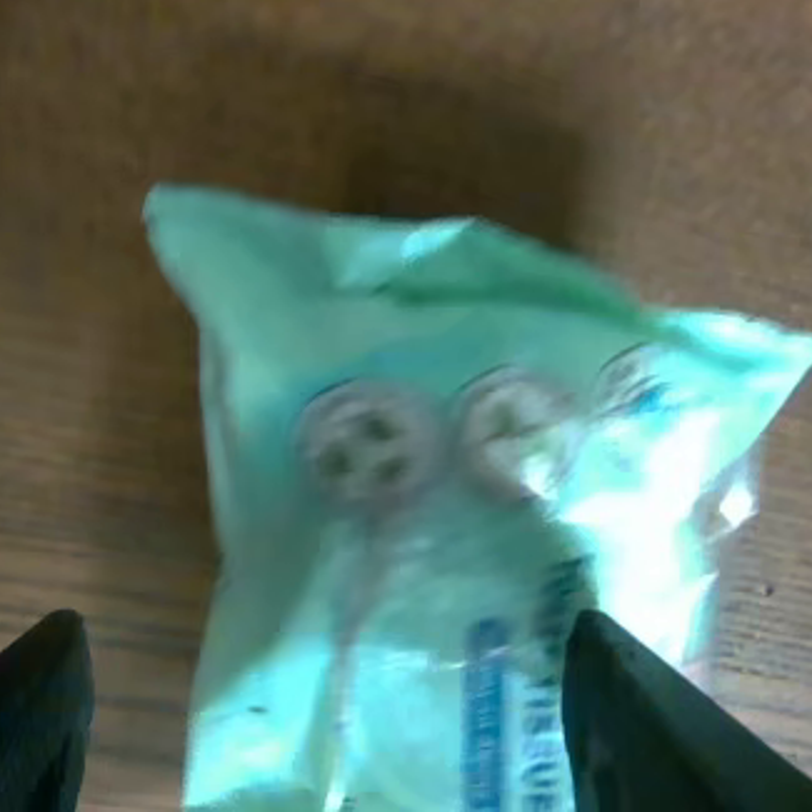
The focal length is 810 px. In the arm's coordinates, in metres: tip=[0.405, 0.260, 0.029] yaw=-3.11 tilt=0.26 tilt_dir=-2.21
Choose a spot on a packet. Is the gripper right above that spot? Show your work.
Packet: at (483, 425)
Where the gripper would land: (310, 656)
Offset right in the image ≈ 0.020 m
Offset up in the image ≈ 0.027 m
Image right, in the arm's axes = (cos(yaw), sin(yaw)) = (cos(-3.11), sin(-3.11)) = (-1.000, -0.032)
Image up, in the arm's axes = (-sin(yaw), cos(yaw)) = (0.032, -1.000)
Move = offset right * image right + offset up * image up = 0.020 * (-1.000, -0.032) + 0.027 * (0.032, -1.000) = (-0.019, -0.028) m
Target = tip + move = (0.405, 0.260) + (-0.019, -0.028) = (0.386, 0.232) m
Length of the move = sqrt((-0.019)^2 + (-0.028)^2) = 0.034 m
Lined up (within 0.02 m)? 0.034 >= 0.02, so no
